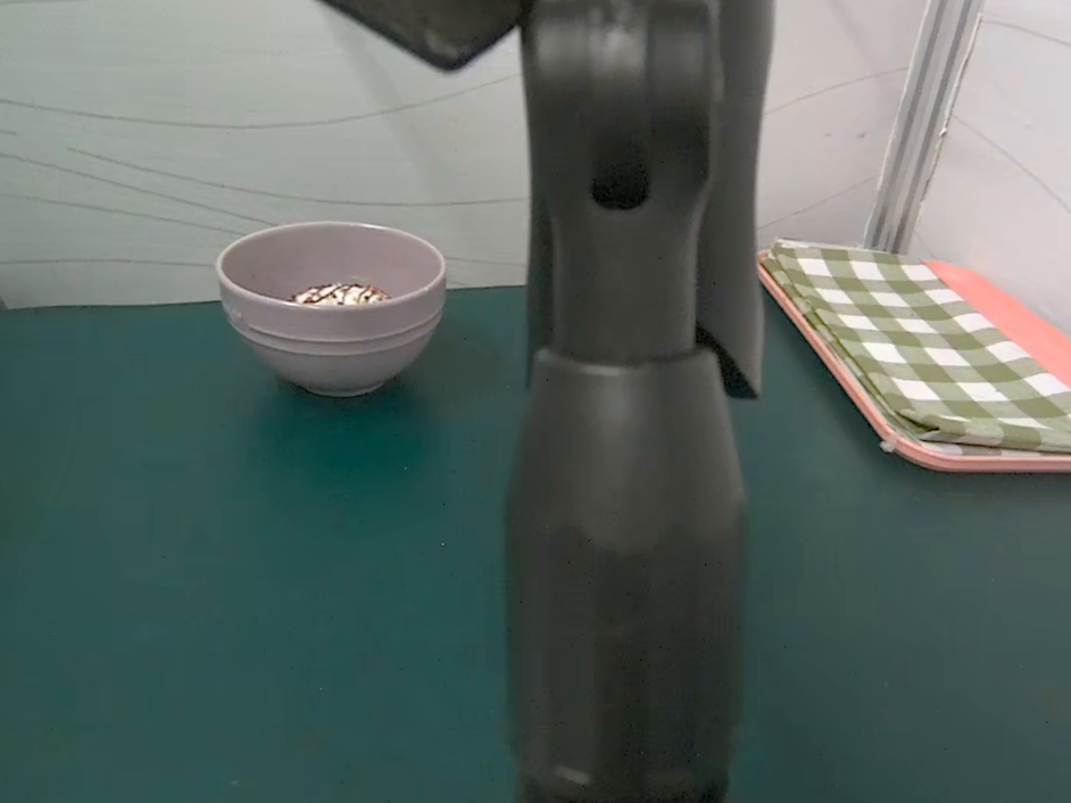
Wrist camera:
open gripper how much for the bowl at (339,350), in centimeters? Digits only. 10.9
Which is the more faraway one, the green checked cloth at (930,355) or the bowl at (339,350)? green checked cloth
